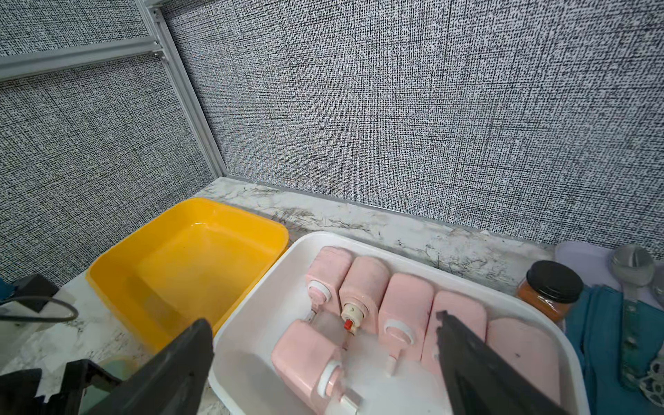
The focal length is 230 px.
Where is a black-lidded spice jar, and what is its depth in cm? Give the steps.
Position in the image: (550, 287)
Edges: (536, 308), (565, 266)
Size in pixels = √((565 - 536)² + (308 - 266)²) = 51 px
Real size ≈ 5.4 cm
Depth = focal length × real size / size in pixels = 230 × 5.4 / 51 = 24.4 cm
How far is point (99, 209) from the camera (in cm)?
63.8
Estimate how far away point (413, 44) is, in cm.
39.8
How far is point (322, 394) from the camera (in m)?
0.24
